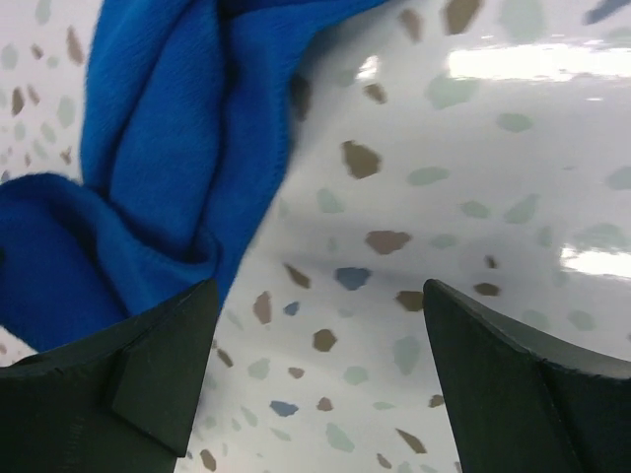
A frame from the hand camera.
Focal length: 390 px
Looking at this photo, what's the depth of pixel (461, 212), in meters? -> 0.161 m
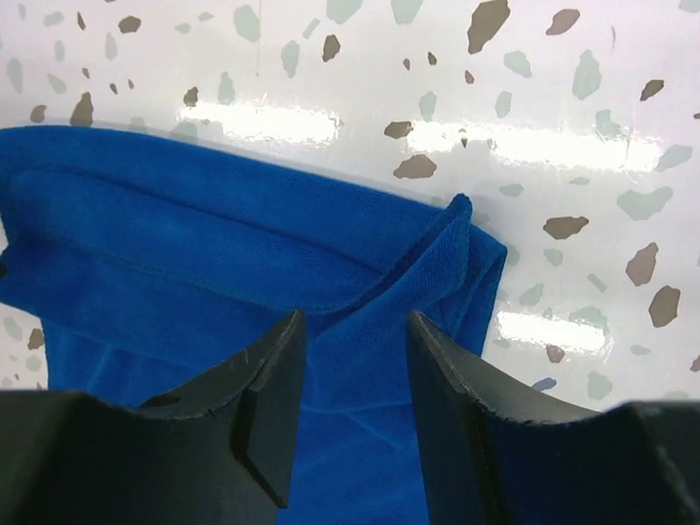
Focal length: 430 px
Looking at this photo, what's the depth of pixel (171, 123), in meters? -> 0.240 m
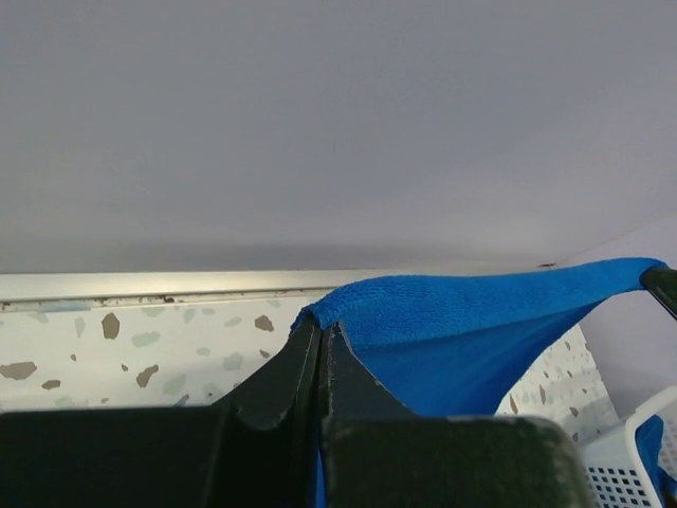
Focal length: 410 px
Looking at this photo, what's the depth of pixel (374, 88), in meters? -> 0.224 m
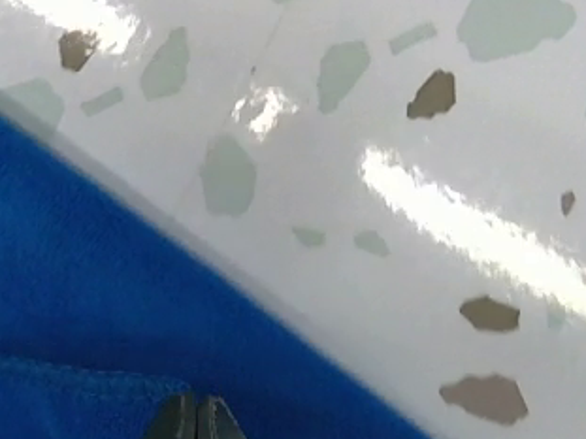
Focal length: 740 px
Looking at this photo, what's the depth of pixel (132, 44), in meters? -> 0.176 m
